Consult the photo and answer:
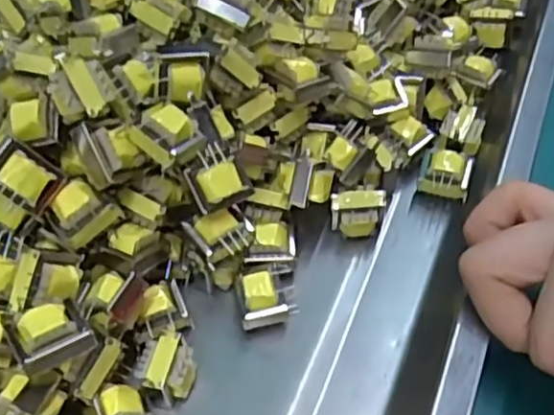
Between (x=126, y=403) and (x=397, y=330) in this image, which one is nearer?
(x=126, y=403)

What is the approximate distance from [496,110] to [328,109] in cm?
8.1

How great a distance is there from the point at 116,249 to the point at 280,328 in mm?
61

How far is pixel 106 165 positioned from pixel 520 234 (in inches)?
5.23

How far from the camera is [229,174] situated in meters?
0.219

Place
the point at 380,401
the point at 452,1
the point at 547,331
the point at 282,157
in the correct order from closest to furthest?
the point at 547,331 < the point at 380,401 < the point at 282,157 < the point at 452,1

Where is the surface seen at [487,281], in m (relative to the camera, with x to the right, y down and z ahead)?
(0.066, 0.023, 0.203)

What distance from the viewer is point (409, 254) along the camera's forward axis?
25.1 centimetres

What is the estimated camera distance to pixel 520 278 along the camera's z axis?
0.201 meters

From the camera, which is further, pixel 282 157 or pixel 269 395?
pixel 282 157

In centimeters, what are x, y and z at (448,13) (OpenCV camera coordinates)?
(8.1, -9.1, 31.5)

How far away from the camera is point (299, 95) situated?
0.243 meters

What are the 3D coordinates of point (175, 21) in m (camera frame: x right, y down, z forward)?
(-0.036, -0.066, 0.248)

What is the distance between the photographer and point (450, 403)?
0.641 feet

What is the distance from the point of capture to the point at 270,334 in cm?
23.1

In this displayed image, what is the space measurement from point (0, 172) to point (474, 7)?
0.221 meters

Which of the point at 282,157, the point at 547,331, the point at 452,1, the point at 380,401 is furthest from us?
the point at 452,1

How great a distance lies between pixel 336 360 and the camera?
0.224 meters

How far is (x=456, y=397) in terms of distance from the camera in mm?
197

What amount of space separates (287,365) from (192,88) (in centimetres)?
9.7

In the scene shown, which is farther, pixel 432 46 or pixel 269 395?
pixel 432 46

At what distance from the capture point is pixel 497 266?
201 mm
